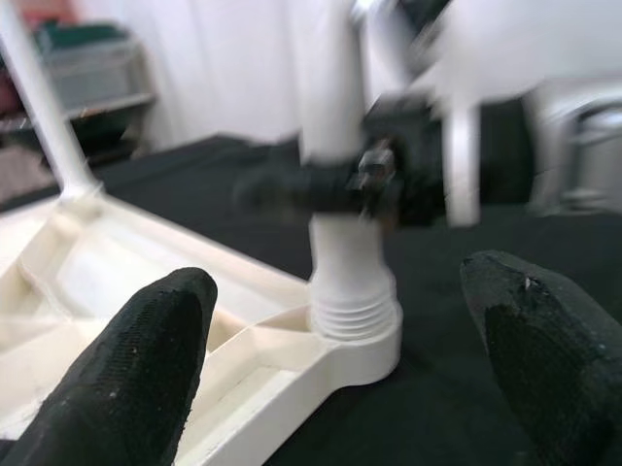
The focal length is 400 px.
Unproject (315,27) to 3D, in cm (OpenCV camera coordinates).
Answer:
(-0.2, -9.5, 18.3)

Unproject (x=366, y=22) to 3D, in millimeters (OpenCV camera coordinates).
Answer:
(21, -92, 174)

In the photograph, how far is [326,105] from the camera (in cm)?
18.9

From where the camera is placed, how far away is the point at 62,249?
0.419 metres

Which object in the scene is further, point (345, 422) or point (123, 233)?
point (123, 233)

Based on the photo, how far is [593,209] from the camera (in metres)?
0.164

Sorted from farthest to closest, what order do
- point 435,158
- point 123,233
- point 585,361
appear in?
point 123,233 > point 435,158 > point 585,361

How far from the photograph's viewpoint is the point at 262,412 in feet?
0.679

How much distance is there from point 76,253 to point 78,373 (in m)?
0.406

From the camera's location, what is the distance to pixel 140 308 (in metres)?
0.074

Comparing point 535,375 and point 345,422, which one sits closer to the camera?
point 535,375

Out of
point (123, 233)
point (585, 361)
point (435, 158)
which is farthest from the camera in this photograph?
point (123, 233)

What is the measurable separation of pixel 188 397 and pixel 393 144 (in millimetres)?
138

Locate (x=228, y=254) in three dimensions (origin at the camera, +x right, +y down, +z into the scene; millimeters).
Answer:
(-74, 19, 328)

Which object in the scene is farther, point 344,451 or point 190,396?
point 344,451

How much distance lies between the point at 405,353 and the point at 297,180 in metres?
0.143

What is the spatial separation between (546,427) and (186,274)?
0.254ft

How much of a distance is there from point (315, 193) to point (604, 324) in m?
0.132

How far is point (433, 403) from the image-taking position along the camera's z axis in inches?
8.85

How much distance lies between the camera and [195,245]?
36.3cm

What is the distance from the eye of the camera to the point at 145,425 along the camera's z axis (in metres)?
0.063

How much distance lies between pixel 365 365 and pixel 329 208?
0.109 meters

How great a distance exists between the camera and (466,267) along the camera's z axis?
9.8 cm
